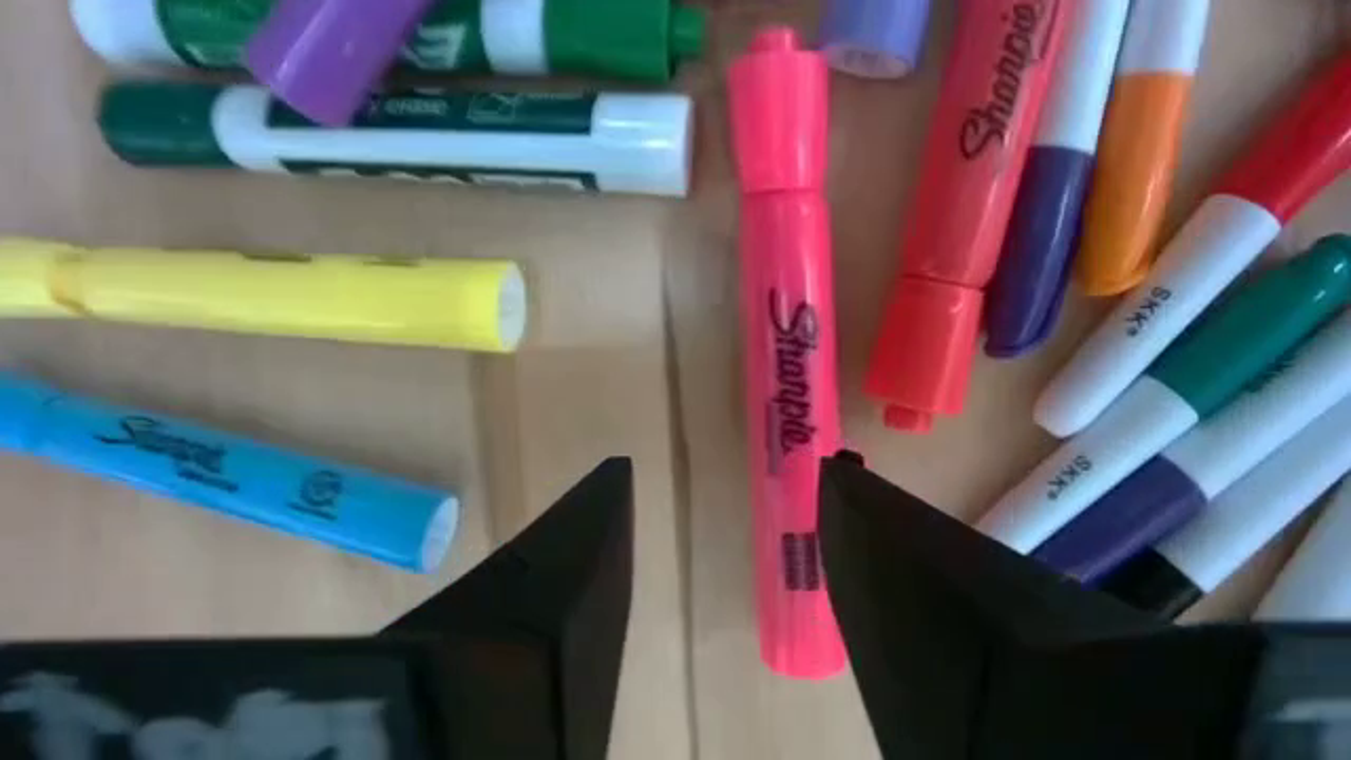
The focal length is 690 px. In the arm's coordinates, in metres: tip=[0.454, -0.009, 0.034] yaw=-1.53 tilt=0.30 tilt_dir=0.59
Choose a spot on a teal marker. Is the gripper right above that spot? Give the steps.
Teal marker: pixel (1292, 296)
Spot straight below the gripper: (746, 458)
Offset right in the image: about 0.097 m
Offset up in the image: about 0.032 m
Image right, in the arm's axes = (cos(yaw), sin(yaw)) = (cos(-1.53), sin(-1.53)) = (0.041, -0.999)
Image up, in the arm's axes = (-sin(yaw), cos(yaw)) = (0.999, 0.041)
Move = offset right * image right + offset up * image up = 0.097 * (0.041, -0.999) + 0.032 * (0.999, 0.041) = (0.036, -0.096) m
Goal = tip + move = (0.454, -0.009) + (0.036, -0.096) = (0.490, -0.105) m
Length of the move = sqrt(0.036^2 + (-0.096)^2) = 0.103 m
Lined up (within 0.02 m)? 0.103 >= 0.02, so no
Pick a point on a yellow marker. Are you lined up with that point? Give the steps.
Yellow marker: pixel (410, 302)
Spot straight below the gripper: (746, 458)
Offset right in the image: about -0.065 m
Offset up in the image: about 0.031 m
Image right, in the arm's axes = (cos(yaw), sin(yaw)) = (cos(-1.53), sin(-1.53)) = (0.041, -0.999)
Image up, in the arm's axes = (-sin(yaw), cos(yaw)) = (0.999, 0.041)
Move = offset right * image right + offset up * image up = -0.065 * (0.041, -0.999) + 0.031 * (0.999, 0.041) = (0.028, 0.066) m
Goal = tip + move = (0.454, -0.009) + (0.028, 0.066) = (0.482, 0.057) m
Length of the move = sqrt(0.028^2 + 0.066^2) = 0.072 m
Lined up (within 0.02 m)? 0.072 >= 0.02, so no
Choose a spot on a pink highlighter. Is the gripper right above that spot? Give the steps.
Pink highlighter: pixel (775, 85)
Spot straight below the gripper: (746, 458)
Offset right in the image: about 0.005 m
Offset up in the image: about 0.069 m
Image right, in the arm's axes = (cos(yaw), sin(yaw)) = (cos(-1.53), sin(-1.53)) = (0.041, -0.999)
Image up, in the arm's axes = (-sin(yaw), cos(yaw)) = (0.999, 0.041)
Move = offset right * image right + offset up * image up = 0.005 * (0.041, -0.999) + 0.069 * (0.999, 0.041) = (0.069, -0.002) m
Goal = tip + move = (0.454, -0.009) + (0.069, -0.002) = (0.523, -0.011) m
Length of the move = sqrt(0.069^2 + (-0.002)^2) = 0.069 m
Lined up (within 0.02 m)? 0.069 >= 0.02, so no
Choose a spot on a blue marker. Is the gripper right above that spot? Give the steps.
Blue marker: pixel (387, 518)
Spot straight below the gripper: (746, 458)
Offset right in the image: about -0.074 m
Offset up in the image: about -0.014 m
Image right, in the arm's axes = (cos(yaw), sin(yaw)) = (cos(-1.53), sin(-1.53)) = (0.041, -0.999)
Image up, in the arm's axes = (-sin(yaw), cos(yaw)) = (0.999, 0.041)
Move = offset right * image right + offset up * image up = -0.074 * (0.041, -0.999) + (-0.014) * (0.999, 0.041) = (-0.017, 0.073) m
Goal = tip + move = (0.454, -0.009) + (-0.017, 0.073) = (0.437, 0.064) m
Length of the move = sqrt((-0.017)^2 + 0.073^2) = 0.075 m
Lined up (within 0.02 m)? 0.075 >= 0.02, so no
